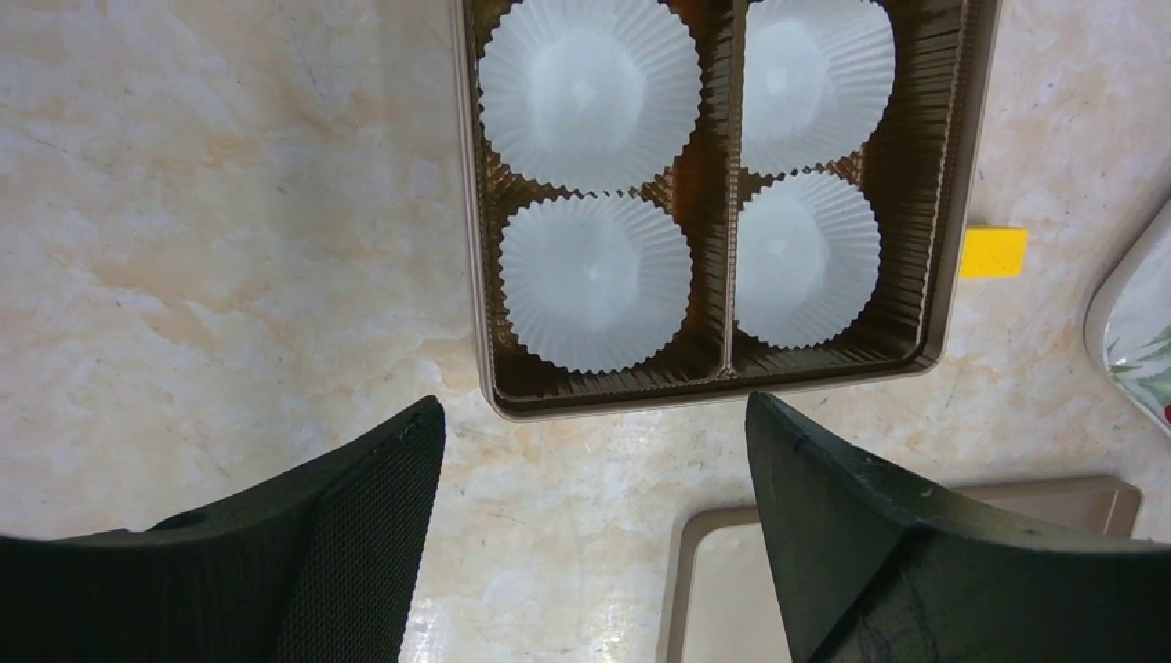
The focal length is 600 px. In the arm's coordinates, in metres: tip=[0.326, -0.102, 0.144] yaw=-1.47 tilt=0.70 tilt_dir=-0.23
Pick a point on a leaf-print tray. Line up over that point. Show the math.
Leaf-print tray: pixel (1128, 318)
Spot straight below the gripper: (531, 327)
Gap right in the image: about 0.366 m
Gap up in the image: about -0.018 m
Image right, in the arm's axes = (cos(yaw), sin(yaw)) = (cos(-1.47), sin(-1.47)) = (0.101, -0.995)
Image up, in the arm's axes = (-sin(yaw), cos(yaw)) = (0.995, 0.101)
Move = gap right * image right + gap up * image up = 0.366 * (0.101, -0.995) + (-0.018) * (0.995, 0.101) = (0.019, -0.366) m
New position = tip + move = (0.326, -0.102) + (0.019, -0.366) = (0.345, -0.468) m
Distance to move = sqrt(0.019^2 + (-0.366)^2) = 0.366 m
Lined up before the move (within 0.02 m)? 0.366 >= 0.02, so no
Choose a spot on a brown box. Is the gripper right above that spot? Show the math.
Brown box: pixel (909, 169)
Spot straight below the gripper: (531, 327)
Gap right in the image: about 0.165 m
Gap up in the image: about 0.065 m
Image right, in the arm's axes = (cos(yaw), sin(yaw)) = (cos(-1.47), sin(-1.47)) = (0.101, -0.995)
Image up, in the arm's axes = (-sin(yaw), cos(yaw)) = (0.995, 0.101)
Move = gap right * image right + gap up * image up = 0.165 * (0.101, -0.995) + 0.065 * (0.995, 0.101) = (0.081, -0.158) m
New position = tip + move = (0.326, -0.102) + (0.081, -0.158) = (0.407, -0.260) m
Distance to move = sqrt(0.081^2 + (-0.158)^2) = 0.178 m
Lined up (within 0.02 m)? 0.178 >= 0.02, so no
